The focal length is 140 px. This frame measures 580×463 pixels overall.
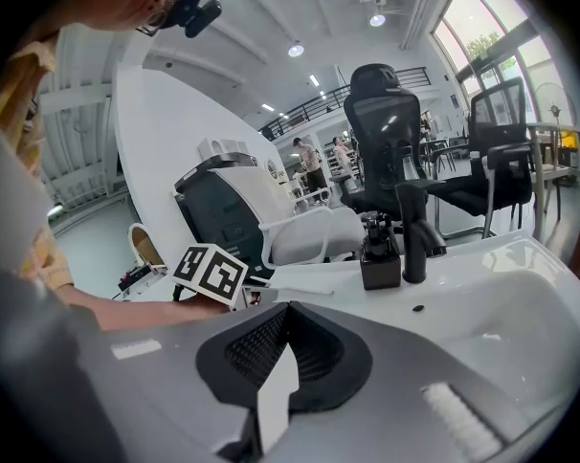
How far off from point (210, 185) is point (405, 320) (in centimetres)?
101.8

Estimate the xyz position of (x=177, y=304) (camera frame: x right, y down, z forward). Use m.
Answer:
(-0.150, 0.098, 0.150)

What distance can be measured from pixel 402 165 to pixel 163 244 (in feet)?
4.797

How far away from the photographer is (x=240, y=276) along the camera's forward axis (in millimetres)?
194

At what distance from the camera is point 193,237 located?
37.02 inches

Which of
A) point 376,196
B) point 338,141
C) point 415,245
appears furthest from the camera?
point 338,141

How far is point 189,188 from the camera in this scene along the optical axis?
842mm

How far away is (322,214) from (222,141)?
100.87 inches

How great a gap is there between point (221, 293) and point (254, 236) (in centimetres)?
74.7

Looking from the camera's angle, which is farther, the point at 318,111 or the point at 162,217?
the point at 318,111

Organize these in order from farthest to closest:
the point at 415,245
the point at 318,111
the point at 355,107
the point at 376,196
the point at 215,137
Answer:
the point at 318,111 > the point at 215,137 > the point at 376,196 > the point at 355,107 > the point at 415,245

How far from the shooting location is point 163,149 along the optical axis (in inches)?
54.67

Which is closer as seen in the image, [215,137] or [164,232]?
[164,232]

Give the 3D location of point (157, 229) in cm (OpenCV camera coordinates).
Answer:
(-84.1, -1.6, 72.3)

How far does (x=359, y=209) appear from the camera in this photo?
2.883ft

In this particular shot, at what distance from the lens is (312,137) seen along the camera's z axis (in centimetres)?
483.0

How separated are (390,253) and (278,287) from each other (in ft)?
0.876

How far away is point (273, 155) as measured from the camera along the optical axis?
397.7 cm

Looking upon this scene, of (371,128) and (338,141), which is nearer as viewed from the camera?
(371,128)

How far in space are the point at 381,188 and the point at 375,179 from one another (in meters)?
0.064

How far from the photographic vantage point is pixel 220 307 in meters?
0.170

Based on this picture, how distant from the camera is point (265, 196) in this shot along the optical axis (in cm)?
72.0

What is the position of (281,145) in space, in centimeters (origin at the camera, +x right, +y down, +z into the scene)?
(-31.5, -340.4, 523.2)
